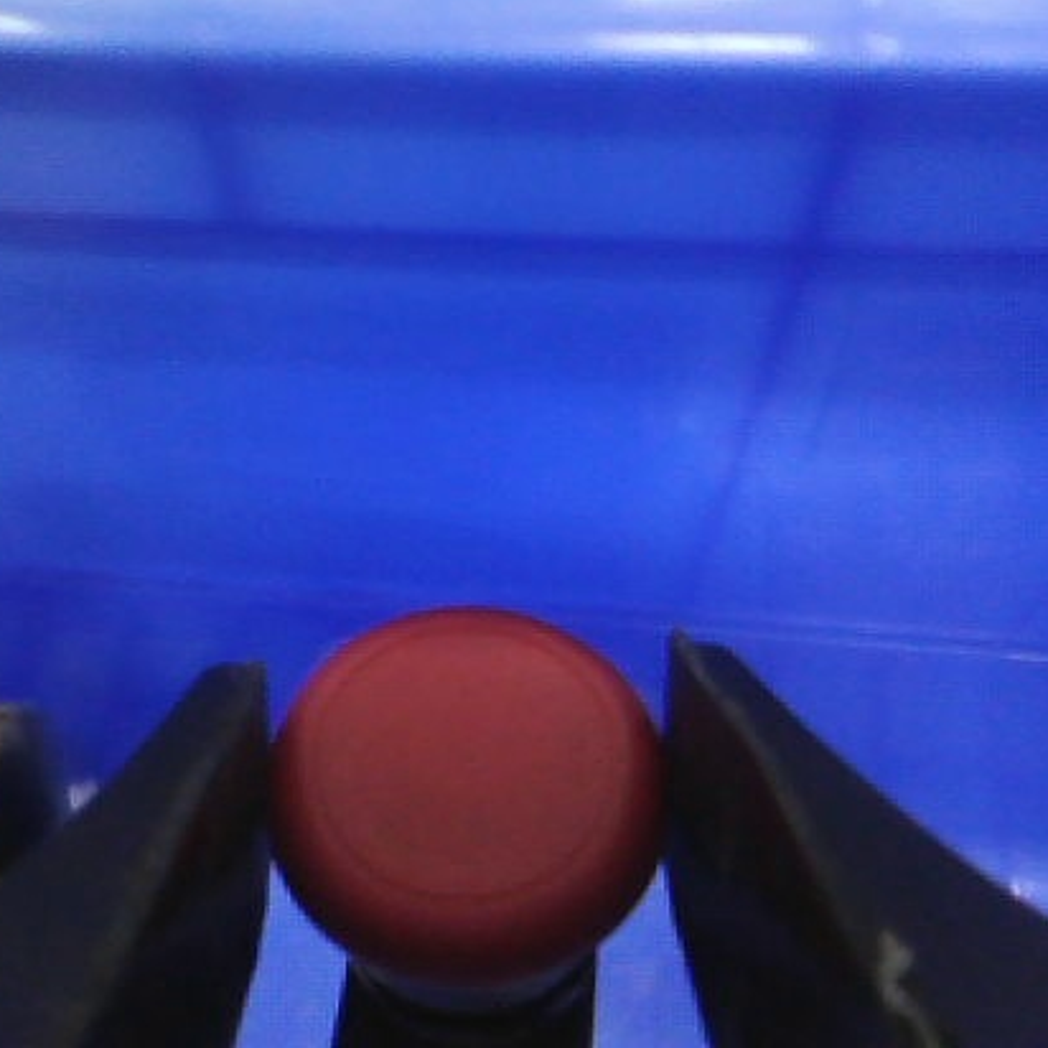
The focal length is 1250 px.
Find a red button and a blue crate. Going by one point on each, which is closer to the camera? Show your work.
Red button: pixel (464, 761), depth ≈ 10.1 cm
Blue crate: pixel (125, 324), depth ≈ 18.3 cm
Comparison: 10.1 < 18.3
Closer: red button
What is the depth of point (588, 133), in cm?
14.4
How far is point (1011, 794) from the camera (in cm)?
24.6
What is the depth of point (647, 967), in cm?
23.3
